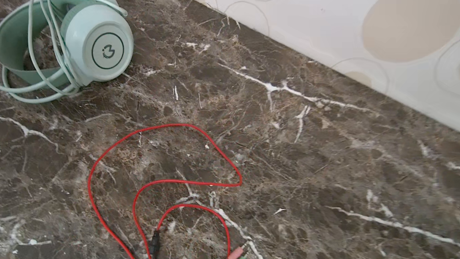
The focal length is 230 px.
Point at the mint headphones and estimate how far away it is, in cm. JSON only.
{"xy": [75, 7], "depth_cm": 30.5}
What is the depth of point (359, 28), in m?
0.34
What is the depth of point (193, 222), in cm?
31.3
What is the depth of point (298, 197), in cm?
32.7
